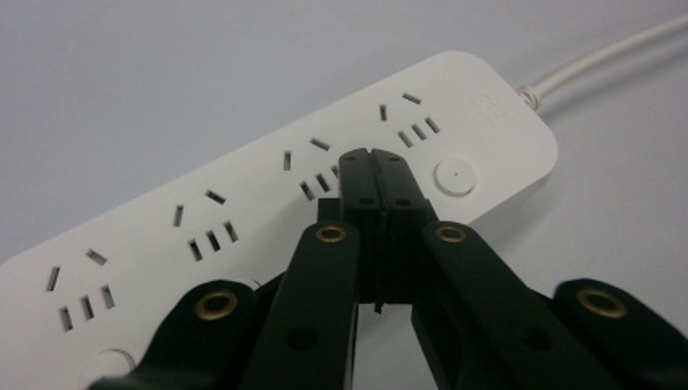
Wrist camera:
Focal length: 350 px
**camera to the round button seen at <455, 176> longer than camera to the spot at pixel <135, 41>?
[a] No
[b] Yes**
[a] No

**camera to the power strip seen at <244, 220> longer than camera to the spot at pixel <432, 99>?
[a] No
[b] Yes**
[a] No

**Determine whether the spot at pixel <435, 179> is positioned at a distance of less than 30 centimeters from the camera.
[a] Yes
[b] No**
[a] Yes

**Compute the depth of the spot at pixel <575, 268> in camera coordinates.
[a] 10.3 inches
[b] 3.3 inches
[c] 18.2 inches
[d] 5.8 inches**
[d] 5.8 inches

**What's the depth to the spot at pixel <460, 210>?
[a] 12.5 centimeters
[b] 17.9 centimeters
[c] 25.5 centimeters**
[a] 12.5 centimeters

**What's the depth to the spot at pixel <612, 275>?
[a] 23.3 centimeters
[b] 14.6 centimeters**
[b] 14.6 centimeters

